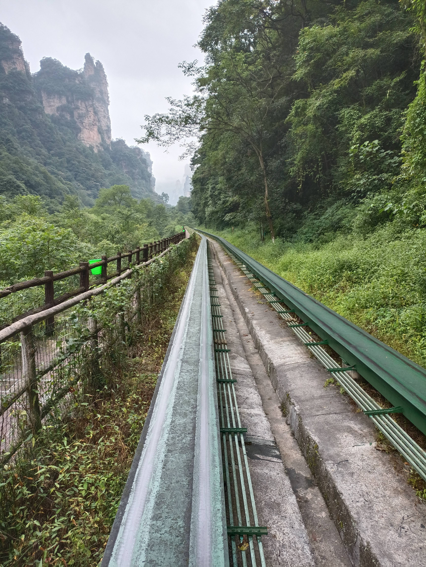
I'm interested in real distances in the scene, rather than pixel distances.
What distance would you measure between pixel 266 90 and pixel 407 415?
17.7 metres

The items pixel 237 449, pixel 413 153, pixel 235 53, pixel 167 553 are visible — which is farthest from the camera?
pixel 235 53

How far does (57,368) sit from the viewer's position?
8.18ft

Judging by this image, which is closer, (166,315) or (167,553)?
(167,553)

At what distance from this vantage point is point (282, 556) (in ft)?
4.95

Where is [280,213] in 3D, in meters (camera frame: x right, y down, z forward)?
(3.81, -3.92, 16.47)

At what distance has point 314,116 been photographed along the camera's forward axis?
11.6 meters

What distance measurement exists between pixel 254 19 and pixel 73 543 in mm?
19580

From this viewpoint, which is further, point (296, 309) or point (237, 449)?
point (296, 309)

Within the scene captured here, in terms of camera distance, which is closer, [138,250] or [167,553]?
[167,553]

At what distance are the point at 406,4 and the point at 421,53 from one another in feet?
7.82

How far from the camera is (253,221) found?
2145cm

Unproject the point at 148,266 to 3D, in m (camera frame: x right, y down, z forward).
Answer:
(-1.30, -0.34, 5.87)

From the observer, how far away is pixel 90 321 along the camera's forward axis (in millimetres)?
2965

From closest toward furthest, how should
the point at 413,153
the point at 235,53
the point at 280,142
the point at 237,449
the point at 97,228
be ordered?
the point at 237,449 < the point at 413,153 < the point at 235,53 < the point at 280,142 < the point at 97,228

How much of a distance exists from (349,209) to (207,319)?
9521 mm

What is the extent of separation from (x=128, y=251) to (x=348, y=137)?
9731 millimetres

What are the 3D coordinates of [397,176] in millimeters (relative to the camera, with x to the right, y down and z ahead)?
(5225, -3038, 8305)

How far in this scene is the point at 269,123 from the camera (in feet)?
52.7

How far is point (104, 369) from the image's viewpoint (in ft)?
10.1

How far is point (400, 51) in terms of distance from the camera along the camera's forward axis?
35.9ft

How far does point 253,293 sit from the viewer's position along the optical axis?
643cm

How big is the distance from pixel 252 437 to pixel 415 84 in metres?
13.2
